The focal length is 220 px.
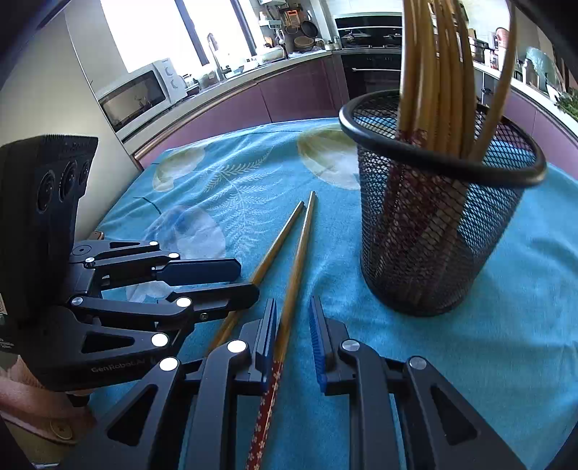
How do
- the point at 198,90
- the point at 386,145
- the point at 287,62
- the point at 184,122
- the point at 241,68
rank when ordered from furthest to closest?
the point at 241,68, the point at 287,62, the point at 198,90, the point at 184,122, the point at 386,145

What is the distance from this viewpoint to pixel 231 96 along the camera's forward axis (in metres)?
0.749

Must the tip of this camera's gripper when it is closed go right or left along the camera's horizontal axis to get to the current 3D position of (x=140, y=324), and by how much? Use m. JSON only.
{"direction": "left", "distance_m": 0.069}

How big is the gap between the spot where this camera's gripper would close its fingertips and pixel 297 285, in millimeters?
19

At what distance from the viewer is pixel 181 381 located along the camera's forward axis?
6.0 centimetres

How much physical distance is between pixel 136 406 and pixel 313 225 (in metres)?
0.160

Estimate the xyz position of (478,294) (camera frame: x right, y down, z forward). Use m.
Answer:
(0.119, 0.028, 0.100)

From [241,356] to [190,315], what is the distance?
4.0cm

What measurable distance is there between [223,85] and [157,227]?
2.603ft

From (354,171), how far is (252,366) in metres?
0.191

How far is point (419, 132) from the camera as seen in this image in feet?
0.268

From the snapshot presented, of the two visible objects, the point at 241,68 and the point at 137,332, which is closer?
the point at 137,332

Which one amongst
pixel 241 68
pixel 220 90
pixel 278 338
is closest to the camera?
pixel 278 338

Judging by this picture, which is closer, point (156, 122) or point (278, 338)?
point (278, 338)

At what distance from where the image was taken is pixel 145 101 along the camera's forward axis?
0.591m

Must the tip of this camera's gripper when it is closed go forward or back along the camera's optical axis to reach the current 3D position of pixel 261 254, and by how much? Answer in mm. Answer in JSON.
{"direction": "forward", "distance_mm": 39}

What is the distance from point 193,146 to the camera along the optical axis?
0.360m

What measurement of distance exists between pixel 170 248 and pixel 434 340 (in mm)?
237

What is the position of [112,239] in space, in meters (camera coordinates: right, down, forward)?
(-0.279, -0.017, 0.266)

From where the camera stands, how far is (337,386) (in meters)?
0.065

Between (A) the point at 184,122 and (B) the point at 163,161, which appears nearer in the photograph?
(B) the point at 163,161

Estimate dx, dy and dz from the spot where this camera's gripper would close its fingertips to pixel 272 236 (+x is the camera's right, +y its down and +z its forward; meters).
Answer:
(-0.015, -0.047, 0.048)

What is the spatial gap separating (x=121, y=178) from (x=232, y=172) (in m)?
0.376

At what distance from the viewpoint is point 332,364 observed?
0.072 meters

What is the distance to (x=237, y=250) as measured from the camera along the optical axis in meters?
0.178

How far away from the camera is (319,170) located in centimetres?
21.7

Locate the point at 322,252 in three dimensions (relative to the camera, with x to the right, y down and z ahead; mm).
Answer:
(22, 1, 154)
